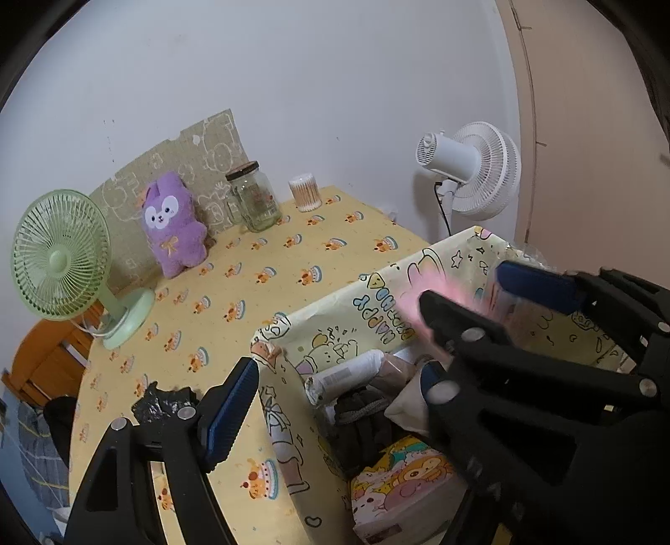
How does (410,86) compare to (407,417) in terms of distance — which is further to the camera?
(410,86)

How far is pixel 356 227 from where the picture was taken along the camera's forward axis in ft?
1.384

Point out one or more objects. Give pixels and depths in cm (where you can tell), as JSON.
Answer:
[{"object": "green desk fan", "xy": [63, 260]}, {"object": "white roll", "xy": [351, 371], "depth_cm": 16.7}, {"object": "pink pack", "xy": [412, 299]}, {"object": "cartoon-print pack", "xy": [402, 473], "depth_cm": 8.8}, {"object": "glass jar", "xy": [255, 197]}, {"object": "yellow tablecloth", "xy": [260, 272], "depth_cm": 39.5}]

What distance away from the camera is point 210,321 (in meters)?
0.337

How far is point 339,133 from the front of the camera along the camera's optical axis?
1.839ft

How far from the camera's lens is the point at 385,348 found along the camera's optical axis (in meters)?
0.199

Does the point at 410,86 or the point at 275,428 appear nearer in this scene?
the point at 275,428

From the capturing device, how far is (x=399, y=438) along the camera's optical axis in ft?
0.451

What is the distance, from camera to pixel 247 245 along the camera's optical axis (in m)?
0.485

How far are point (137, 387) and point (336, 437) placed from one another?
312 millimetres

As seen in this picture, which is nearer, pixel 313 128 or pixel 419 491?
pixel 419 491

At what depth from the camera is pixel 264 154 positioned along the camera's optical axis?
20.63 inches

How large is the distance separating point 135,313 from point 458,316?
0.542 metres

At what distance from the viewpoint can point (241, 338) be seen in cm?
29.8

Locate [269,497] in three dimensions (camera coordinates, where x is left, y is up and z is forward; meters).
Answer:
(0.055, -0.165, 0.155)

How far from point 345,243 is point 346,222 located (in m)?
0.069

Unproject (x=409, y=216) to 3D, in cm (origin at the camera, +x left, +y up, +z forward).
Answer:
(-23.3, 24.9, 79.0)

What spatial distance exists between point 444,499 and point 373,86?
75.8 cm
